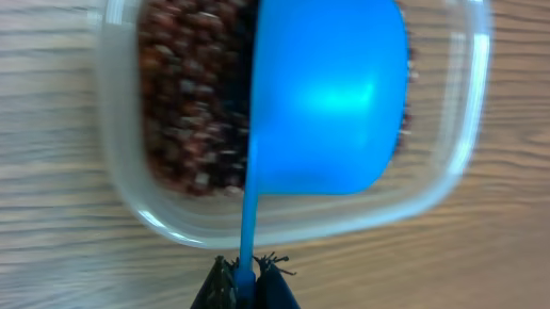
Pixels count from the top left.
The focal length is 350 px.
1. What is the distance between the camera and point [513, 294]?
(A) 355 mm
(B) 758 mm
A
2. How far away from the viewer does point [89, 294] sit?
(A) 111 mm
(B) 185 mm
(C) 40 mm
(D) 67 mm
B
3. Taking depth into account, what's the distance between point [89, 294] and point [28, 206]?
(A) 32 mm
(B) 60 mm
B
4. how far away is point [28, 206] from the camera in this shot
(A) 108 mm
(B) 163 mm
B
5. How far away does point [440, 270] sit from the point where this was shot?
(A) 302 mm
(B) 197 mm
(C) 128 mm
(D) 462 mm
A
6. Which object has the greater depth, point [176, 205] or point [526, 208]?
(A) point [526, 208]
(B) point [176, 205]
A
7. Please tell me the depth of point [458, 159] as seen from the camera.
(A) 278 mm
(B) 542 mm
A
